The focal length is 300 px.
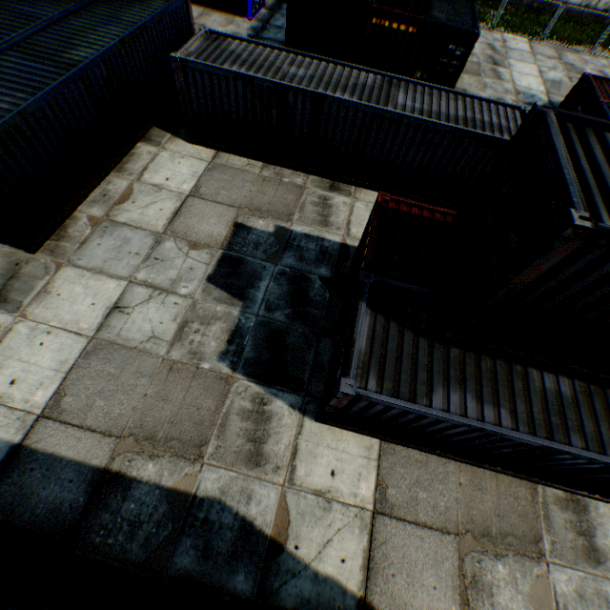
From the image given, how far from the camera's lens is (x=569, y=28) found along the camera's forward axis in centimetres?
2530

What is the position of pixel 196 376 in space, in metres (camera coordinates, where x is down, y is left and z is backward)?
(1.86, 2.80, -7.89)

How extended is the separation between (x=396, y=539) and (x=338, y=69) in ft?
47.2

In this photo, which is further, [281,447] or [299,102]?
[299,102]

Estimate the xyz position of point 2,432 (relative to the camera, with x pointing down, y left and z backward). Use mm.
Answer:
(2842, 6759, -6812)

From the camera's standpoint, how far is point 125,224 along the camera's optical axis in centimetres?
1010

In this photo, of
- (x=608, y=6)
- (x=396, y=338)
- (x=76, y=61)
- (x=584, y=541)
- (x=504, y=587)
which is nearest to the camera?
(x=396, y=338)

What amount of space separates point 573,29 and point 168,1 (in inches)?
1273

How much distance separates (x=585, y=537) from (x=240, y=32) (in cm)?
2648

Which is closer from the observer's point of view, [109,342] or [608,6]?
[109,342]

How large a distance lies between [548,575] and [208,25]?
2777 centimetres

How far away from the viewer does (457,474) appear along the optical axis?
24.4 ft

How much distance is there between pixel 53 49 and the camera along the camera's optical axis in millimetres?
9594

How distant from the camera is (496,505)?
718 cm

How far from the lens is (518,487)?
7430 millimetres

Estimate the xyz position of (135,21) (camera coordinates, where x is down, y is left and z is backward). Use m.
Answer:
(-10.37, 6.19, -11.16)

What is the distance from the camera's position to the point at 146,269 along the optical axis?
368 inches

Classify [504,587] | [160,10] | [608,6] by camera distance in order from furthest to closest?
[608,6]
[160,10]
[504,587]

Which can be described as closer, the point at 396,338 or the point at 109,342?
the point at 396,338

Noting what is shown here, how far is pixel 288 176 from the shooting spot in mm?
12211

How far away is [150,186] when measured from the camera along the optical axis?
1110cm

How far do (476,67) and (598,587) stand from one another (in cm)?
2544

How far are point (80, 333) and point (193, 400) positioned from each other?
3.65m
